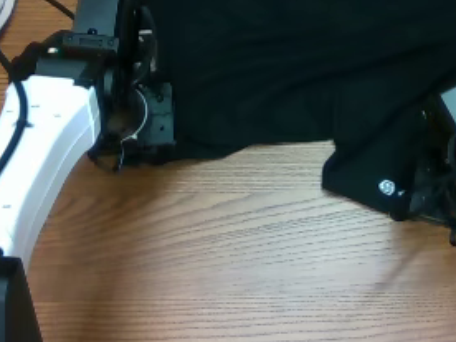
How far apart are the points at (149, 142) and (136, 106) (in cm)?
5.6
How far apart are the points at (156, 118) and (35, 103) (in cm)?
22.6
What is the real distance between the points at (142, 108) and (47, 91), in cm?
18.9
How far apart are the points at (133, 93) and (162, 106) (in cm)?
5.6
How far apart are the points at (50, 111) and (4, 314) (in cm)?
16.9
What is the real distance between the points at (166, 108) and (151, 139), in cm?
3.5
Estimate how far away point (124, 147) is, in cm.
76.3
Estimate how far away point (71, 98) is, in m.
0.556
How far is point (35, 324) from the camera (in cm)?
45.8
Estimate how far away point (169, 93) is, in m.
0.773
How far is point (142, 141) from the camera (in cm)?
76.3
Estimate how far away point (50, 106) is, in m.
0.545
